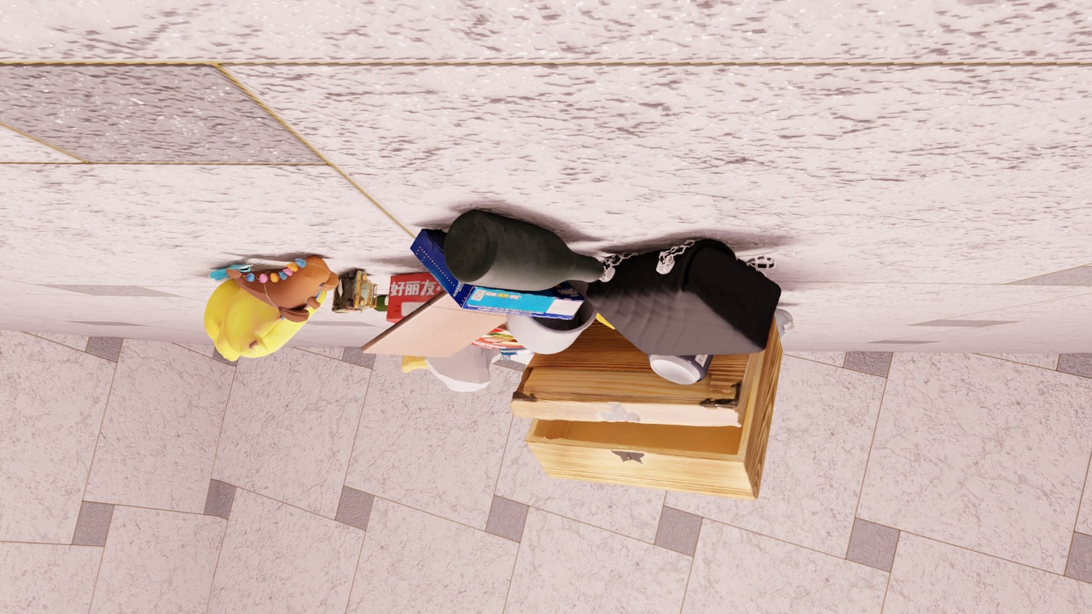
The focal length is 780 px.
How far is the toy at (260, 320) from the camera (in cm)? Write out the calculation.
Edges: (209, 297), (287, 341)
Actual span ~ 11.1 cm
Span in pixels = sqrt((287 - 209)**2 + (341 - 297)**2) = 90 px
Depth = focal length * actual span / span in pixels = 780 * 11.1 / 90 = 96.2 cm
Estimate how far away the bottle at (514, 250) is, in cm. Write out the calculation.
Edges: (445, 236), (602, 275)
Actual span ~ 13.3 cm
Span in pixels = sqrt((602 - 445)**2 + (275 - 236)**2) = 162 px
Depth = focal length * actual span / span in pixels = 780 * 13.3 / 162 = 64.0 cm
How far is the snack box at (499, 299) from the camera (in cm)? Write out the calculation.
Edges: (410, 247), (575, 316)
Actual span ~ 15.5 cm
Span in pixels = sqrt((575 - 410)**2 + (316 - 247)**2) = 179 px
Depth = focal length * actual span / span in pixels = 780 * 15.5 / 179 = 67.5 cm
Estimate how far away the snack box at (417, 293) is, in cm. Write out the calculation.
Edges: (387, 309), (524, 349)
Actual span ~ 18.6 cm
Span in pixels = sqrt((524 - 387)**2 + (349 - 309)**2) = 143 px
Depth = focal length * actual span / span in pixels = 780 * 18.6 / 143 = 101.5 cm
